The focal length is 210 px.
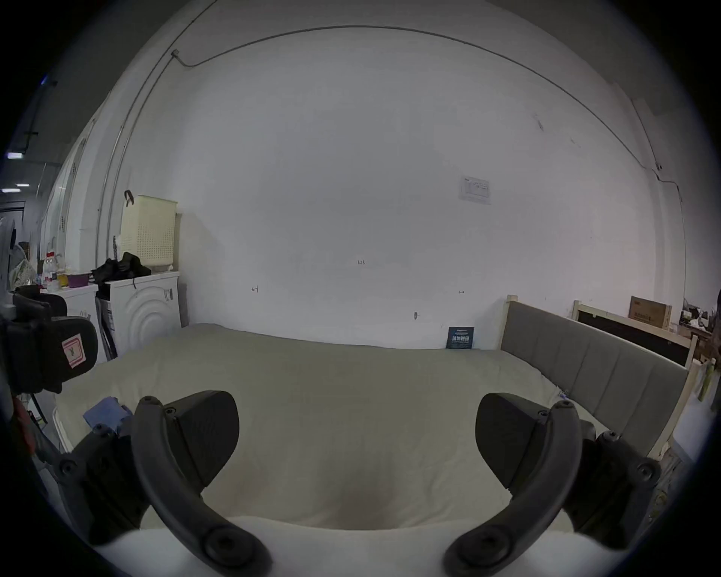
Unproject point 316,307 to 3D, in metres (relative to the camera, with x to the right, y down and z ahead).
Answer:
(-0.258, 0.106, 1.228)

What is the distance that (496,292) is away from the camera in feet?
3.92

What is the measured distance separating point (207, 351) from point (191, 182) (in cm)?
126.0

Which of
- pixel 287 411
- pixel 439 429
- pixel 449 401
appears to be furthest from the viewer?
pixel 449 401

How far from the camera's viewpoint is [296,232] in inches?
46.46

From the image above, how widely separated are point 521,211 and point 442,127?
768 millimetres

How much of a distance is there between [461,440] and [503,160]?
1610mm

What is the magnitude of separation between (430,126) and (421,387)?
1480mm

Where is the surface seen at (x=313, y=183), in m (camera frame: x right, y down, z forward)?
(-0.277, -0.622, 1.140)

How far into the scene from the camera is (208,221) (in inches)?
46.59

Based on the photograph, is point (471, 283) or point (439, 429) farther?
point (471, 283)

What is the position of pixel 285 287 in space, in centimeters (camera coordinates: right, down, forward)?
(-44.3, -0.8, 122.0)

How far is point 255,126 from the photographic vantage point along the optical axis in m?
1.08

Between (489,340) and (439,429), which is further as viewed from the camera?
(489,340)

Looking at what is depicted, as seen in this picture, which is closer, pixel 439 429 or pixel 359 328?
pixel 439 429

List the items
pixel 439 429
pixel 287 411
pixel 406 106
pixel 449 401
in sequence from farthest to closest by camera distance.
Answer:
pixel 406 106, pixel 449 401, pixel 287 411, pixel 439 429

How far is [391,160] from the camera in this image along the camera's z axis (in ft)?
3.65

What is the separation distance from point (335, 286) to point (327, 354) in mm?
387

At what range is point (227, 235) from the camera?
1.19 m

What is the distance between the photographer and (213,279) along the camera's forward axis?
1.23m

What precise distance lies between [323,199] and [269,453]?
1194 mm

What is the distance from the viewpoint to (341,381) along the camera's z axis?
0.79m

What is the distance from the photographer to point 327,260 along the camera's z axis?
1195 mm
